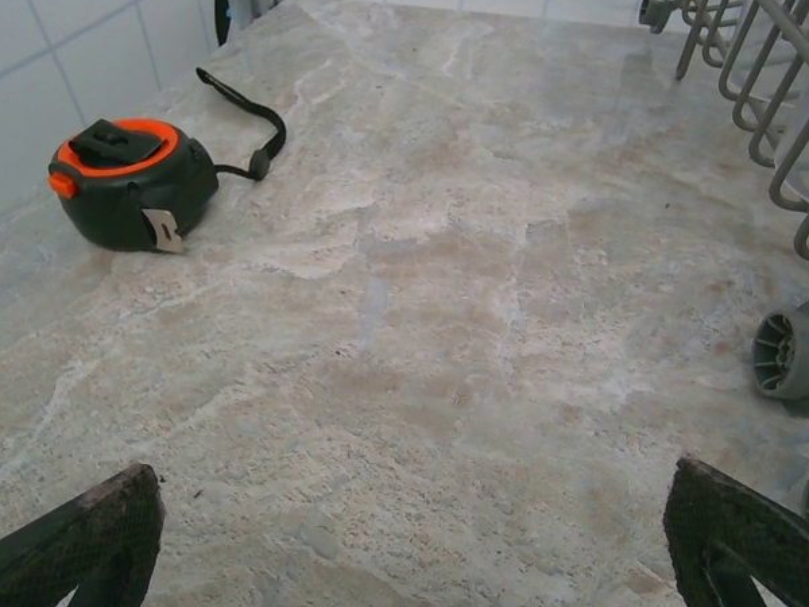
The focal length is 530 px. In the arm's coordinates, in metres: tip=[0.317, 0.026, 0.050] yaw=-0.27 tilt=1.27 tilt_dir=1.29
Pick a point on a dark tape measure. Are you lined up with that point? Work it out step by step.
Dark tape measure: pixel (134, 182)
Where the gripper would land if it went straight down: (407, 581)
Gap right in the picture ≈ -0.101 m
Gap up in the picture ≈ 0.127 m
Picture right, in the arm's axes = (cos(yaw), sin(yaw)) = (cos(-0.27), sin(-0.27)) = (0.964, -0.267)
Picture up, in the arm's axes = (-sin(yaw), cos(yaw)) = (0.267, 0.964)
Move = gap right × picture right + gap up × picture up = -0.101 × (0.964, -0.267) + 0.127 × (0.267, 0.964) = (-0.063, 0.149) m
Target = tip + move = (0.317, 0.026) + (-0.063, 0.149) = (0.254, 0.175) m
Length of the move = √((-0.063)² + 0.149²) = 0.162 m
Lined up (within 0.02 m)? 0.162 ≥ 0.02, so no
